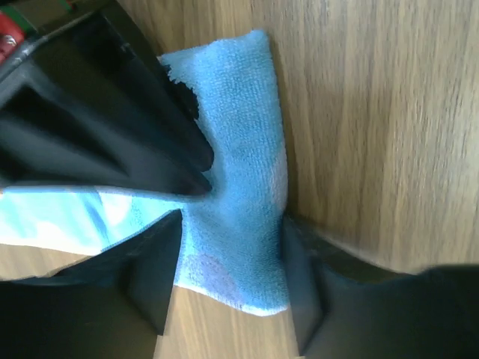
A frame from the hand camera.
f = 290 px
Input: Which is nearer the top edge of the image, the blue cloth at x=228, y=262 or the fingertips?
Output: the fingertips
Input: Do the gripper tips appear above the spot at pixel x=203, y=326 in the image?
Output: yes
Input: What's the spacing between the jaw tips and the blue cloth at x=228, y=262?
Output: approx. 2.5 centimeters
